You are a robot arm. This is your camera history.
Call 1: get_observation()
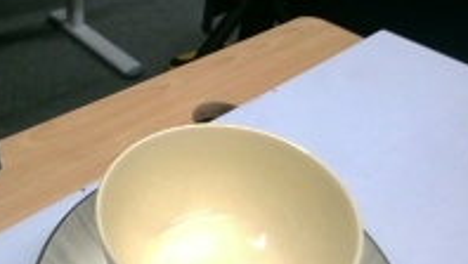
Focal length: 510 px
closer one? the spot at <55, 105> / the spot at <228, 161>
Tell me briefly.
That would be the spot at <228, 161>.
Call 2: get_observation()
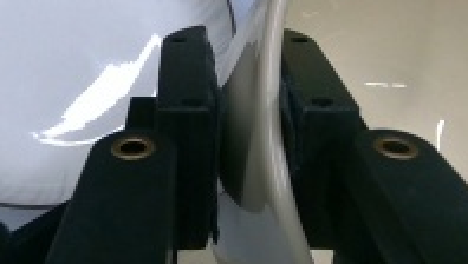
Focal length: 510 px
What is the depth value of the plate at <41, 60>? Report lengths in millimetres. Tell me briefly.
That's 276 millimeters.
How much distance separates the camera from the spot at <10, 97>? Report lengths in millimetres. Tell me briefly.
Close to 265 millimeters.
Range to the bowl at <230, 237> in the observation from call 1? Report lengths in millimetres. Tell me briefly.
It's 310 millimeters away.
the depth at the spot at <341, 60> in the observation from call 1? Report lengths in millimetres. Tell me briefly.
Around 522 millimeters.
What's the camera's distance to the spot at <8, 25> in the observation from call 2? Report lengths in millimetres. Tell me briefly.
Somewhere near 280 millimeters.
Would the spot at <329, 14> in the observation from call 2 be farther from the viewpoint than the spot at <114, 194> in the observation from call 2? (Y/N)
Y
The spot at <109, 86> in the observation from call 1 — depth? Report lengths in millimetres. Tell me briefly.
It's roughly 1585 millimeters from the lens.
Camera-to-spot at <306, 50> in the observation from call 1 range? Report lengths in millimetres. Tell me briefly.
I'd say 564 millimeters.
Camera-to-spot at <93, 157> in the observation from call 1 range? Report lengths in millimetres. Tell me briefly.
The depth is 390 millimeters.
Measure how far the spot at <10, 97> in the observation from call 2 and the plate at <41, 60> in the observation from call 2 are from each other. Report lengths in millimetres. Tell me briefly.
I get 27 millimeters.
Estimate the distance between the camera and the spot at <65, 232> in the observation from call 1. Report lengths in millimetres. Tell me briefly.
That's 270 millimeters.
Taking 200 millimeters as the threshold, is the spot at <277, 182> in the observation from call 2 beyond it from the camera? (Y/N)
N
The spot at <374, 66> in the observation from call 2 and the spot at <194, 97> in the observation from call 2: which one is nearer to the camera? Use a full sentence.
The nearer one is the spot at <194, 97> in the observation from call 2.
